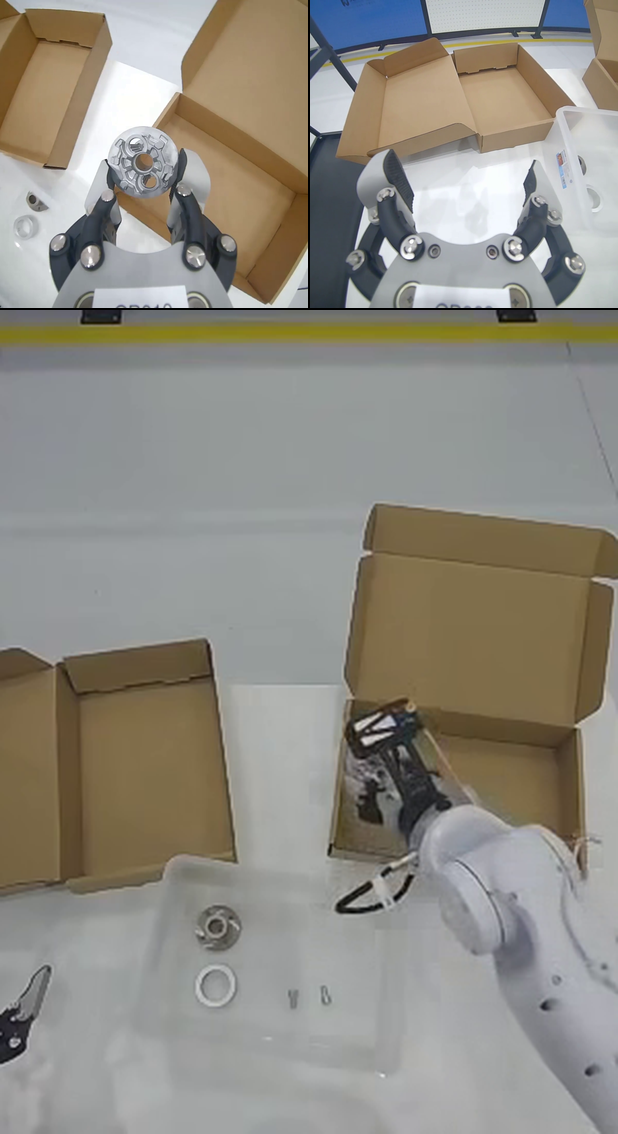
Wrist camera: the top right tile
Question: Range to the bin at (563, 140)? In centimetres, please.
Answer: Approximately 21.5 cm.

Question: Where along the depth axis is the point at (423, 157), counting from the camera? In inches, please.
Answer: Its depth is about 11.7 in.

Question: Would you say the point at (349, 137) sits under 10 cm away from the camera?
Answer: No

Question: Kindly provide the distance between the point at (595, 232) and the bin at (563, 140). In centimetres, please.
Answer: It's about 12.7 cm.

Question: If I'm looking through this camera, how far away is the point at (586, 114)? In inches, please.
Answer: The depth is 9.2 in.

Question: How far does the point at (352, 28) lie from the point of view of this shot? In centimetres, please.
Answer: Depth: 118.4 cm.

